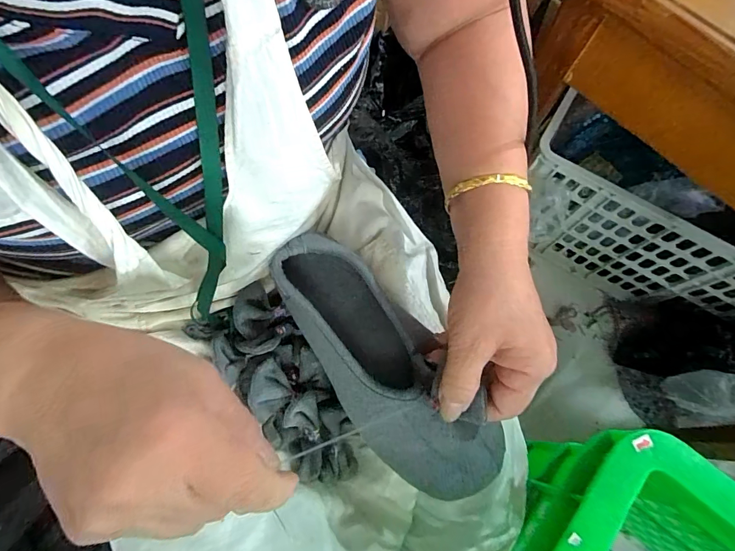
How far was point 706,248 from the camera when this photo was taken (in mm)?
632

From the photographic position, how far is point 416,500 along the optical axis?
331mm

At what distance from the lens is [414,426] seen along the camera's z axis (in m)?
0.288

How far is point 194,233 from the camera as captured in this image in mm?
227

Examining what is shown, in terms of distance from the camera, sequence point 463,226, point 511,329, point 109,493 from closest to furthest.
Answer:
point 109,493
point 511,329
point 463,226

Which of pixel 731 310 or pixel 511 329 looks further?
pixel 731 310

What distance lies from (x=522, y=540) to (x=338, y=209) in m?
0.310

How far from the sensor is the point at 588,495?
0.248 m

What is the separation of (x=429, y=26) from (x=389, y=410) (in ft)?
0.896

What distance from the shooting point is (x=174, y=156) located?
0.658 ft

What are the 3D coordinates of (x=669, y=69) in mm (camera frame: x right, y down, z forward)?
(271, -186, 363)

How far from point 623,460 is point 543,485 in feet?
0.305

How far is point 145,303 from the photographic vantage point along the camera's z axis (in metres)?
0.306

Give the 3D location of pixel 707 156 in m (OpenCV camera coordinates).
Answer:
(0.320, -0.113, 0.382)

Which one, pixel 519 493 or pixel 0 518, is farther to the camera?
pixel 0 518

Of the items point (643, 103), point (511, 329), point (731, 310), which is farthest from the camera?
point (731, 310)

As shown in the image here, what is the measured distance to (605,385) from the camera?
2.715 feet

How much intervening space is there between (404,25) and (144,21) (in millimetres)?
198

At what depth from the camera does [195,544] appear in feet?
0.867

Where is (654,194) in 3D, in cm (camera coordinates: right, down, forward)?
(49.6, -14.0, 70.0)

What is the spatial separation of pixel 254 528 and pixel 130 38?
299 millimetres

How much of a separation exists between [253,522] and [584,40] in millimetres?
518

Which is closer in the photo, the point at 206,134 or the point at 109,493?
the point at 109,493
